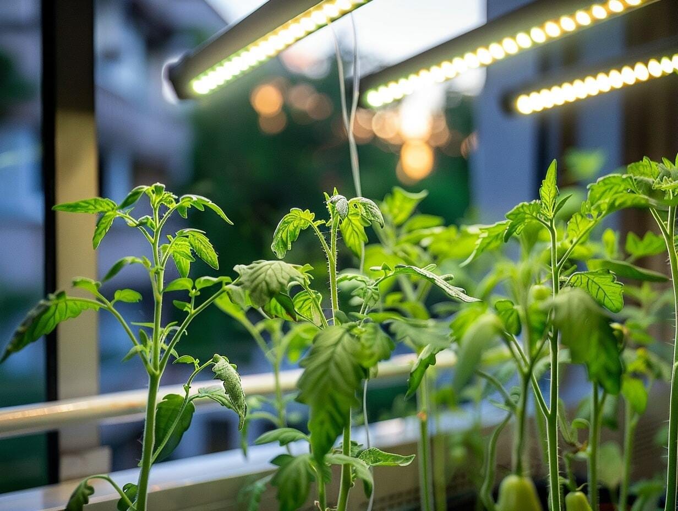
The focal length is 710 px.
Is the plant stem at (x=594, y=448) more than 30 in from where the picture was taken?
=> Nope
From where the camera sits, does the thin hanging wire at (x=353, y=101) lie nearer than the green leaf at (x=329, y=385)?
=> Nope
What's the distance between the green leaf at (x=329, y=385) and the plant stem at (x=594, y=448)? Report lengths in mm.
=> Just about 202 mm.
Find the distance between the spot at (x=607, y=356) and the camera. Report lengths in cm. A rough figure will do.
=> About 31 cm from the camera.
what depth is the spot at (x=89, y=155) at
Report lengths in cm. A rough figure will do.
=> 51 cm from the camera.
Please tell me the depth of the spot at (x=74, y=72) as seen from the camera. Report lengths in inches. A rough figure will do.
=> 20 in.
